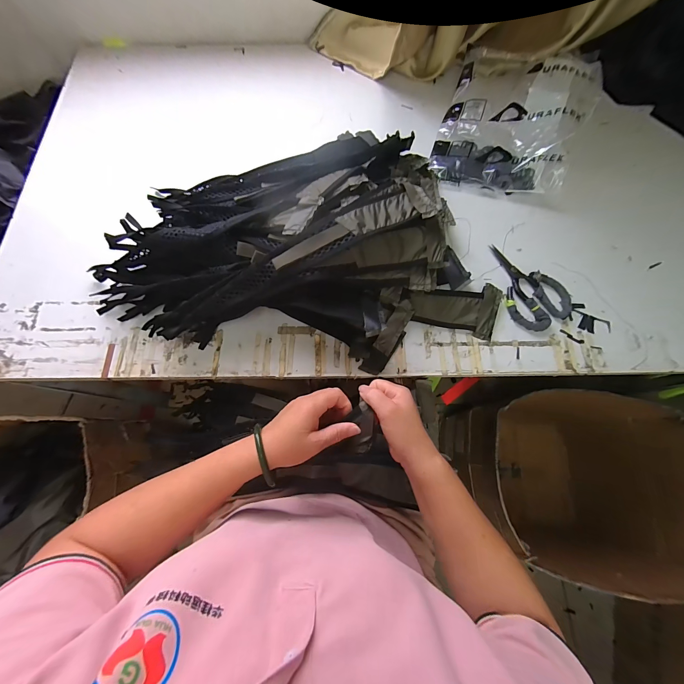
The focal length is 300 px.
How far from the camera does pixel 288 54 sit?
2.484 ft

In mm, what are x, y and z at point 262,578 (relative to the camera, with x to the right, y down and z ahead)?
(-67, 200, 252)

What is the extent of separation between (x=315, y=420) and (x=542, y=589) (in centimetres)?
121.2

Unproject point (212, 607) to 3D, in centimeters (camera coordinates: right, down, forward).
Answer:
(-9.5, 19.5, 22.0)

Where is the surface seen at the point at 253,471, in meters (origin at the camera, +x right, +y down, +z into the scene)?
(-0.104, 0.152, 0.351)

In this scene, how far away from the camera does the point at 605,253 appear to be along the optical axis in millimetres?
577

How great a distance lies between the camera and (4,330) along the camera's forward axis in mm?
537

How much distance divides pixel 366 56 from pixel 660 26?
0.628m

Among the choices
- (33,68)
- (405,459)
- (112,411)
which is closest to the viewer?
(405,459)

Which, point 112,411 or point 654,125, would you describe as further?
point 112,411

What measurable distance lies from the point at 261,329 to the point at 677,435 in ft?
3.435

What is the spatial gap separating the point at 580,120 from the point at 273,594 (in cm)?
84.2

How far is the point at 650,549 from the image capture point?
0.758m

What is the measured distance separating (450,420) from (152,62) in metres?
1.340

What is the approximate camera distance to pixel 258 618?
22.1 centimetres

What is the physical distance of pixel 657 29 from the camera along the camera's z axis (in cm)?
63.4

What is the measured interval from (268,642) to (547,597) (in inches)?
49.91

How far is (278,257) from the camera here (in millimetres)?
449

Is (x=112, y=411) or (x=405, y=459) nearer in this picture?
(x=405, y=459)

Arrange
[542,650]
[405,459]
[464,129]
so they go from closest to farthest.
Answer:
[542,650] → [405,459] → [464,129]

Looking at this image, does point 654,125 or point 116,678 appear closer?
point 116,678

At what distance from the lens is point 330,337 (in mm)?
536

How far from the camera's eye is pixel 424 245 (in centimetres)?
47.7
